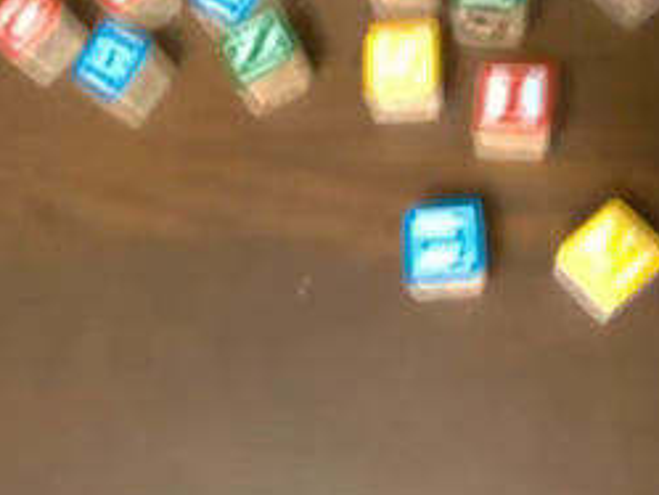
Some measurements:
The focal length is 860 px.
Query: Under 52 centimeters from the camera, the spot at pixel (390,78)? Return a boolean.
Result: true
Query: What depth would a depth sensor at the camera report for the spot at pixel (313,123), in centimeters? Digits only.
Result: 39.9
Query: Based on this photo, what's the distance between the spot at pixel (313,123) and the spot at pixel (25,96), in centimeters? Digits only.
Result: 15.5
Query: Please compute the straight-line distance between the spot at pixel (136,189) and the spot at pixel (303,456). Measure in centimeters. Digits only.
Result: 14.9
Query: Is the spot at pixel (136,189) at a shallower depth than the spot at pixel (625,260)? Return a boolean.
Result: false
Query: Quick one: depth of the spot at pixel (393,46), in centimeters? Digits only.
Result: 36.6
